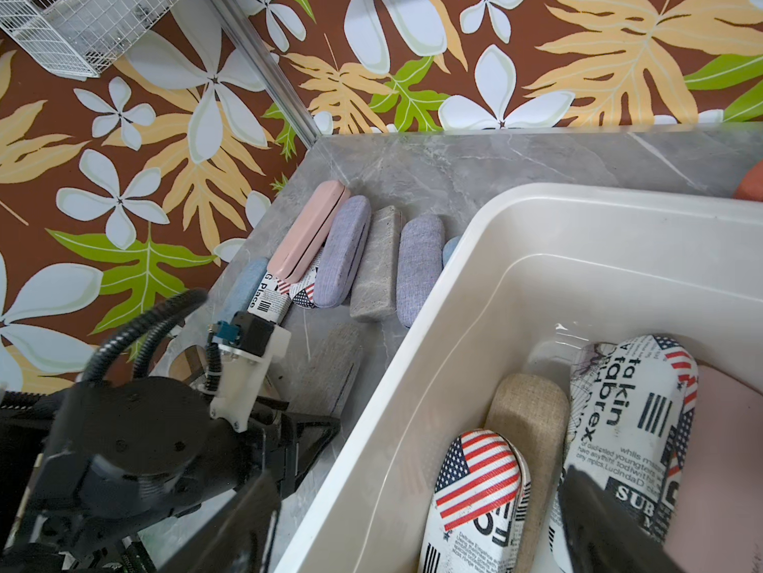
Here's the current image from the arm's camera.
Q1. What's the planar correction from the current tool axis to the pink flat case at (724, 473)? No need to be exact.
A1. Right: 204 mm, down: 103 mm.

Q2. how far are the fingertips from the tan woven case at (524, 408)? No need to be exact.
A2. 211 mm.

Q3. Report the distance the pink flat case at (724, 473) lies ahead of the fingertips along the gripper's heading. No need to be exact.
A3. 91 mm.

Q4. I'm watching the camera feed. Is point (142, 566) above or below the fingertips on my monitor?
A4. Below.

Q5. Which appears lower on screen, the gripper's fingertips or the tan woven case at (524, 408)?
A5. The gripper's fingertips.

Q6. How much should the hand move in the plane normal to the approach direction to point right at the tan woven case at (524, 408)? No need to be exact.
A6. Right: 94 mm, down: 111 mm.

